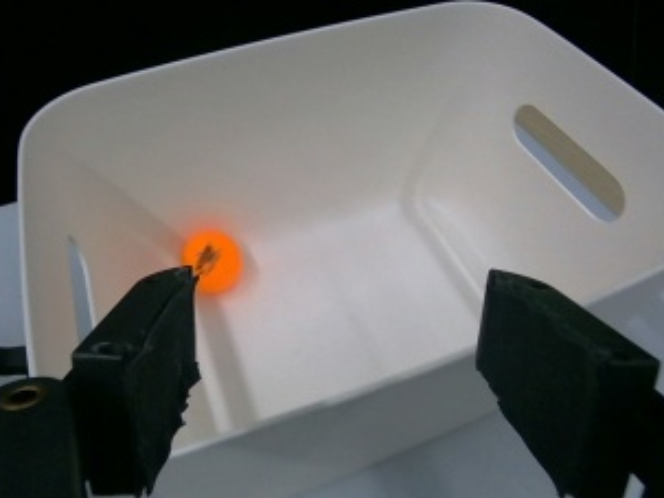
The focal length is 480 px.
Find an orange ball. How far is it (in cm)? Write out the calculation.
Position in the image: (211, 255)
Endpoints: (198, 233), (229, 286)
Size in pixels = √((229 - 198)² + (286 - 233)²) = 61 px
Physical size ≈ 4.1 cm
Distance from the camera = focal length · physical size / size in pixels = 480 · 4.1 / 61 = 32.3 cm
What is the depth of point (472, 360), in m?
0.145
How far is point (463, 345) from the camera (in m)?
0.299
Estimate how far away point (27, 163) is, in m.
0.197
